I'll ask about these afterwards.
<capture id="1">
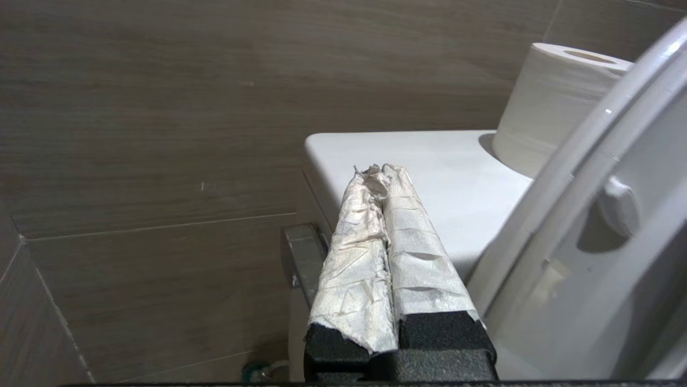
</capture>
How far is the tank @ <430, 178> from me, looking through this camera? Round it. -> 12 in.
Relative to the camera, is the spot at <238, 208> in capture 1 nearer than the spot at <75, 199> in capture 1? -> No.
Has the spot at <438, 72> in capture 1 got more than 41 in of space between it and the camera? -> No.
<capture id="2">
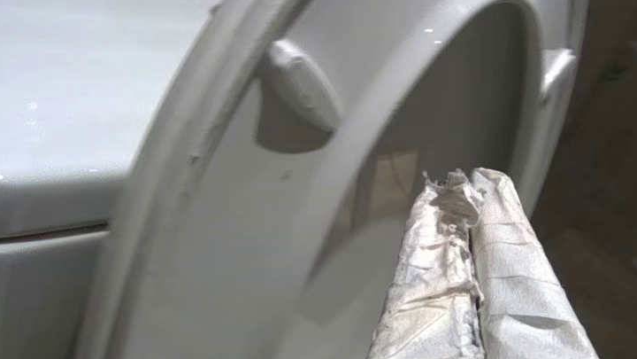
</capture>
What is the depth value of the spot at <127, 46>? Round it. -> 14 in.
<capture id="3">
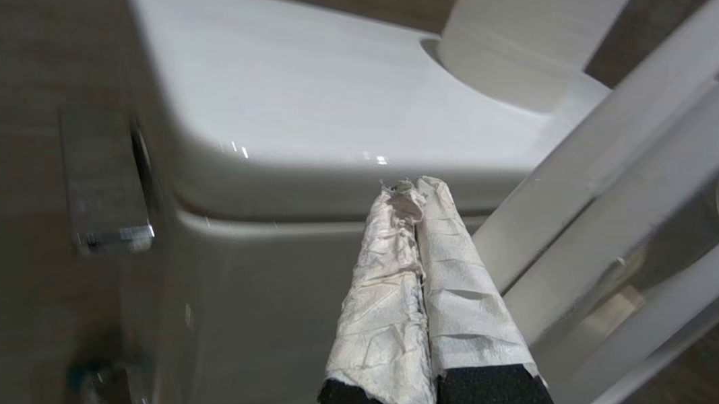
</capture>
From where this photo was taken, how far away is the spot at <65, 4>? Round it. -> 14 in.
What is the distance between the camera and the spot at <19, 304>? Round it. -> 20 in.
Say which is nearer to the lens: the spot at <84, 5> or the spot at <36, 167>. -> The spot at <84, 5>.
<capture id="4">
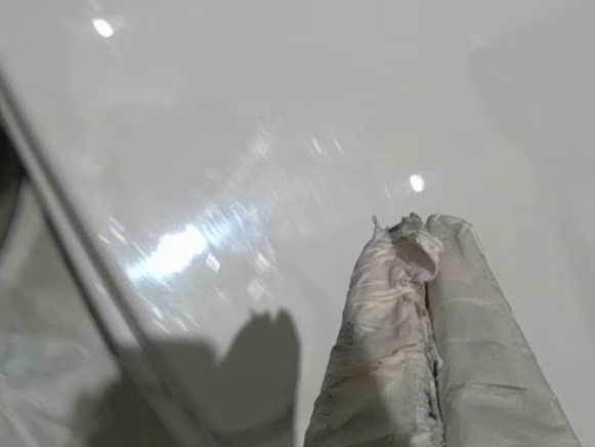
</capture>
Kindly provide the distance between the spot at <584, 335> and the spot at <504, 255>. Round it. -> 2 in.
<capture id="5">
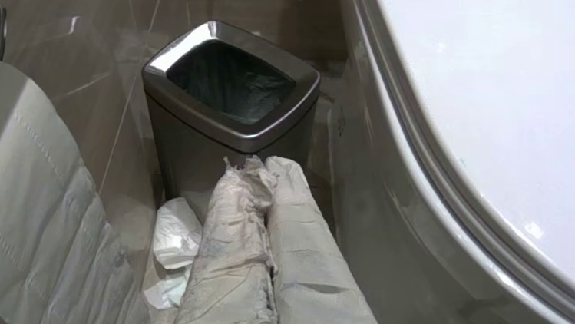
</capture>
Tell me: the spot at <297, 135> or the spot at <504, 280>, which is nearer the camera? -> The spot at <504, 280>.
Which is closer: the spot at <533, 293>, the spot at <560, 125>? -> The spot at <533, 293>.
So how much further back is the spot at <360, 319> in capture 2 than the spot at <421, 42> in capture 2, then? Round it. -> 6 in.
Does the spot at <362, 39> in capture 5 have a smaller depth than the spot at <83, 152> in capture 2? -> No.
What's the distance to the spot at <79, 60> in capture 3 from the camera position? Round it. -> 15 in.
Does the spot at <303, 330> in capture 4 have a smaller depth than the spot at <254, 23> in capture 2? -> No.
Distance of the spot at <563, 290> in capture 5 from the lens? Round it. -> 15 in.
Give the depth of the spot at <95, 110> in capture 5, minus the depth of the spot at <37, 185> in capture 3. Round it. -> 6 in.
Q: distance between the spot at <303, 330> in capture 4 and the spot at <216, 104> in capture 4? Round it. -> 4 in.
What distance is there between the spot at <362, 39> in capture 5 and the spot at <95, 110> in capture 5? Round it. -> 13 in.
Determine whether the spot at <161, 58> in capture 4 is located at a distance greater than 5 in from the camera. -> Yes.
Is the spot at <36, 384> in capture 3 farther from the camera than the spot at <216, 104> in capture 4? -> Yes.
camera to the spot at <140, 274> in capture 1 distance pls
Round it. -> 20 in.
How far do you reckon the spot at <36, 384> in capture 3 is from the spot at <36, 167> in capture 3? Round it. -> 14 in.
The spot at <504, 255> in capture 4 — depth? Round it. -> 12 in.
